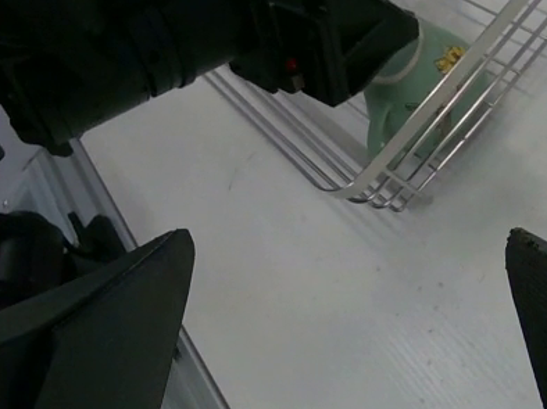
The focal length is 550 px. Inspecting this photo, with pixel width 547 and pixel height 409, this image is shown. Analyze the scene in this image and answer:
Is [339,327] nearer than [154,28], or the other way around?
[154,28]

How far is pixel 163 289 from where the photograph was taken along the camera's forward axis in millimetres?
133

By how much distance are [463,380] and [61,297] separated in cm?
29.8

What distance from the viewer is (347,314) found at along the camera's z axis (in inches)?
15.89

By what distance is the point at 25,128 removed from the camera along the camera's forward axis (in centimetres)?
24.6

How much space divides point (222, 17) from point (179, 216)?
0.317 metres

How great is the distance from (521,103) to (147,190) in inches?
15.17

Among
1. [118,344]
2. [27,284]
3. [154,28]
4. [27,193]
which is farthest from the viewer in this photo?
[27,193]

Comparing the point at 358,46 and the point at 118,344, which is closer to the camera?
the point at 118,344

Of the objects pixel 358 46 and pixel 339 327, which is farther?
pixel 339 327

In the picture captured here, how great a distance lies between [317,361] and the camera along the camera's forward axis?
40.8cm

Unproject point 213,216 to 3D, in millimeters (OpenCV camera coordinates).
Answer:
(-54, 11, 521)

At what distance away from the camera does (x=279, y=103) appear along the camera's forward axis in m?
0.511

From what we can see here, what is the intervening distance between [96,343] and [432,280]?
0.996 ft

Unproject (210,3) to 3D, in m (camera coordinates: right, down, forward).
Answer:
(-0.029, -0.093, 0.251)

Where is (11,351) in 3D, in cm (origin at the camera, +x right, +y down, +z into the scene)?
(-3.4, 1.9, 7.9)

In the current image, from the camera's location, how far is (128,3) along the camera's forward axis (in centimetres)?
23.5

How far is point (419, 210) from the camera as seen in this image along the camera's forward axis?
39.0cm

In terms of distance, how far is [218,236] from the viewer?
50.9cm

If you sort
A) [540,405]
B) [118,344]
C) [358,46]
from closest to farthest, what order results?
[118,344]
[358,46]
[540,405]

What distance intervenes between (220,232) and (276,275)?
8.2 centimetres

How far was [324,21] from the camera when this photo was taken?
0.833 feet

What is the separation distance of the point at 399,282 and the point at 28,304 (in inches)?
12.35
